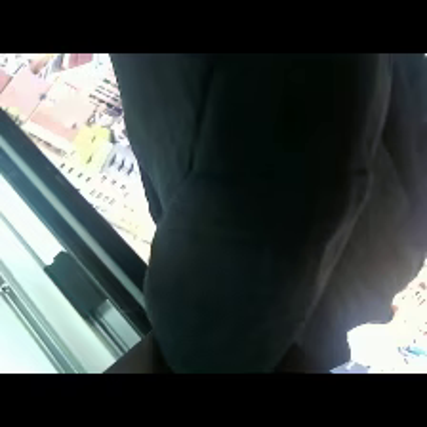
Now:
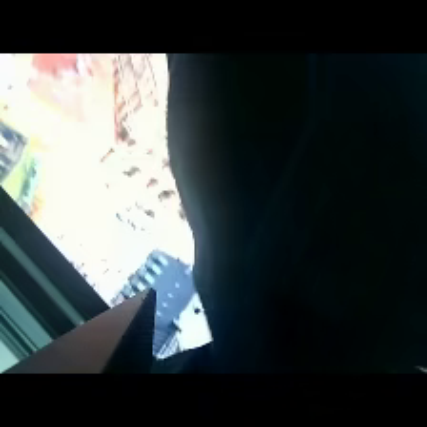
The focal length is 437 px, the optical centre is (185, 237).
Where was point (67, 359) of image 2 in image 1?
on the gripper
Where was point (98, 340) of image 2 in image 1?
on the gripper
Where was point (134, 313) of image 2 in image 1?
on the gripper
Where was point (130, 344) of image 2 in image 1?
on the gripper
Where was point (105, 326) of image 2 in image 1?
on the gripper
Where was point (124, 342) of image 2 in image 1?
on the gripper
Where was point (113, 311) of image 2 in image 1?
on the gripper
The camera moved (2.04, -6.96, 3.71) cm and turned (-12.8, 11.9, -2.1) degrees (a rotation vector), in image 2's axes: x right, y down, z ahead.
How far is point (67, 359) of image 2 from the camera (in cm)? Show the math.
In image 1: it moves with the camera, so can't triangulate
Depth ≈ 10.7 cm
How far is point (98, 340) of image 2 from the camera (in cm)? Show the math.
In image 1: it moves with the camera, so can't triangulate
Depth ≈ 11.8 cm
